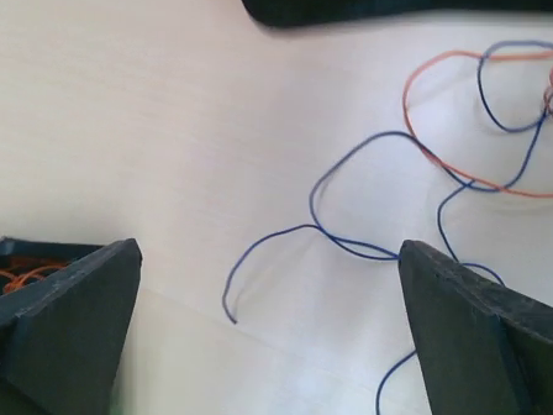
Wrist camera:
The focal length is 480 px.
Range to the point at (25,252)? ~12.2 inches
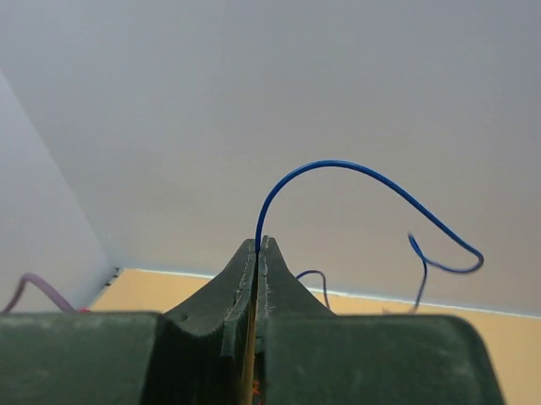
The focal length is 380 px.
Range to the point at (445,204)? ~23.0 inches
